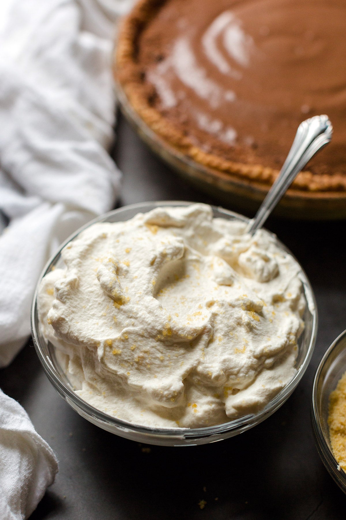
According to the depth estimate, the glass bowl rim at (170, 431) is thirty-three centimetres from the camera.
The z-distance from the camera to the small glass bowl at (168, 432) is thirty-three centimetres.
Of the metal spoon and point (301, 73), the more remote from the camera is point (301, 73).
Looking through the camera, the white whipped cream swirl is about thirty-six centimetres away.
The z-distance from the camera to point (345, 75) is fifty-two centimetres.
